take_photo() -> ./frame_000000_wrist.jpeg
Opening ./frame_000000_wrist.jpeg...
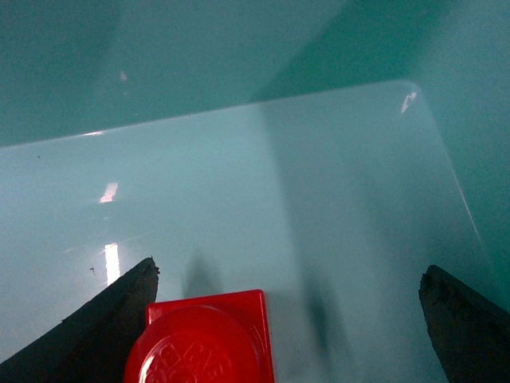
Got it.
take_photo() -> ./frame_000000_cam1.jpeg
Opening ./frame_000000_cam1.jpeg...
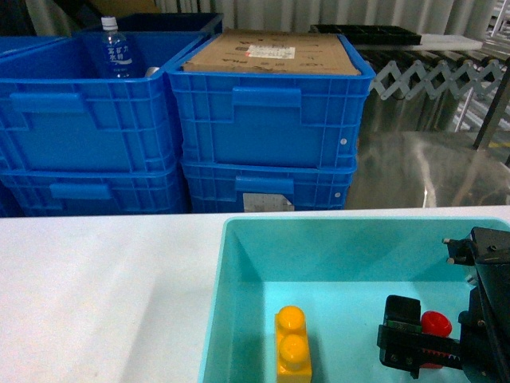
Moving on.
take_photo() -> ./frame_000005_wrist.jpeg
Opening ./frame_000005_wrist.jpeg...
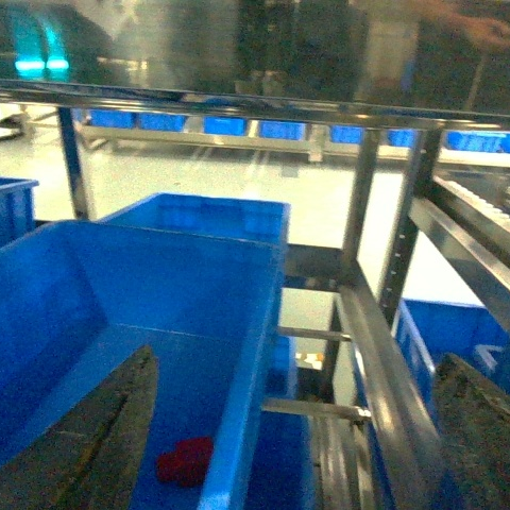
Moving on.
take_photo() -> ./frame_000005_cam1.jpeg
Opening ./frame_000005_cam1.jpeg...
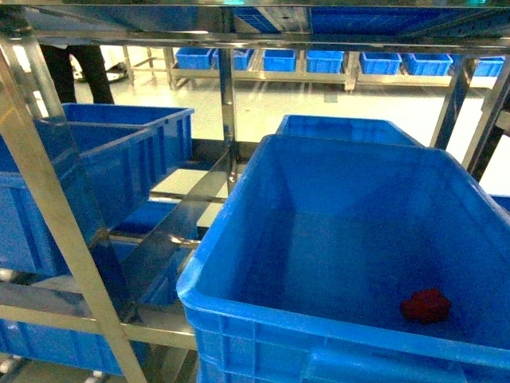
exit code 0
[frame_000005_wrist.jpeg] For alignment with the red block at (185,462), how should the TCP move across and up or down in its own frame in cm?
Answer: Correction is 7.4 cm left and 28.9 cm down.
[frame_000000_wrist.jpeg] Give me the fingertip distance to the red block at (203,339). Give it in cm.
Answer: I'd put it at 4.2 cm.
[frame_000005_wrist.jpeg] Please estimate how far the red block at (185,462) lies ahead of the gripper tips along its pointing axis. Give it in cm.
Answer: About 17.5 cm, forward only.
